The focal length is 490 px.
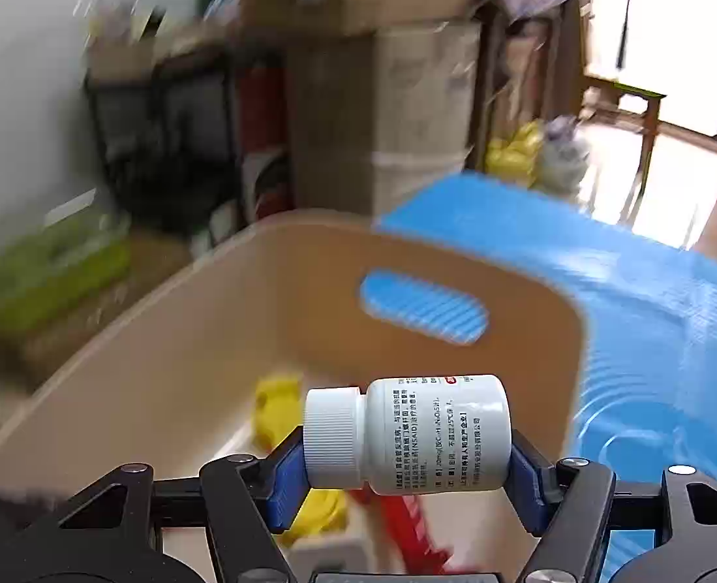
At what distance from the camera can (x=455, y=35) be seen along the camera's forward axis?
3.093 ft

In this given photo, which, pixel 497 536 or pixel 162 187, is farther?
pixel 162 187

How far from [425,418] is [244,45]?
1.000 meters

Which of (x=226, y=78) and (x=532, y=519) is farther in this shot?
(x=226, y=78)

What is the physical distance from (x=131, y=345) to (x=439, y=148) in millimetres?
967

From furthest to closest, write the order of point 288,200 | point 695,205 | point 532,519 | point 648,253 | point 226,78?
1. point 695,205
2. point 288,200
3. point 226,78
4. point 648,253
5. point 532,519

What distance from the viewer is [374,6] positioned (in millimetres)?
733

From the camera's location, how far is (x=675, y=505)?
0.064m

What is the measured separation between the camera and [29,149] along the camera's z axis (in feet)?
2.870

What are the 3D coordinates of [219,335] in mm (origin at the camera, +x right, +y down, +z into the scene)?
(-78, 24, 265)

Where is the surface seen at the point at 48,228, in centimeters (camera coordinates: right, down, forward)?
(-53.6, -11.8, 71.1)

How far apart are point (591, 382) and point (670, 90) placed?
2865mm

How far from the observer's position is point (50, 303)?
0.721 meters

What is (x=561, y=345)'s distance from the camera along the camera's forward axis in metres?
0.232

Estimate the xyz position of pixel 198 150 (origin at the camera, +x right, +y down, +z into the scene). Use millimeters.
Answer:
(-380, -333, 1074)

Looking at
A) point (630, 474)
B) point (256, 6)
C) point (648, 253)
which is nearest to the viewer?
point (630, 474)

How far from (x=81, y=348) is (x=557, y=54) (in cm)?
180.2

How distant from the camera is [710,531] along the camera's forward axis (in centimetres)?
5.4

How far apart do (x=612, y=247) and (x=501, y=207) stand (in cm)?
14.0

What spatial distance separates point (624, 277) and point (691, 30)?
2.711m

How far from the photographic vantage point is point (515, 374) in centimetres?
26.1

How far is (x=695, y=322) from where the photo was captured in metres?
0.376

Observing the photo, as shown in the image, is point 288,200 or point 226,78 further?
point 288,200
